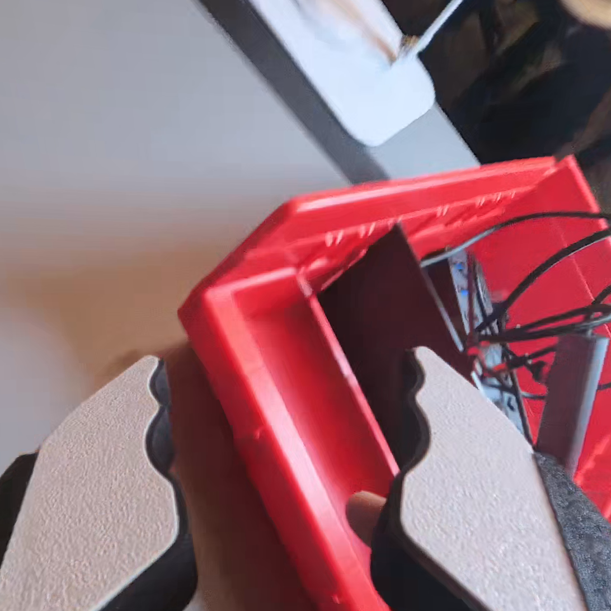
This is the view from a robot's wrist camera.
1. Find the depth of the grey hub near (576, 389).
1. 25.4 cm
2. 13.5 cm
1.
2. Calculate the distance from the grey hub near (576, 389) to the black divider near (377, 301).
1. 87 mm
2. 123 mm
2.
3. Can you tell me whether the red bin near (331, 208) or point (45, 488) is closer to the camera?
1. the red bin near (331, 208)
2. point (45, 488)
2.
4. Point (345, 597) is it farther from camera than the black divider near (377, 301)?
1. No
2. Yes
1.
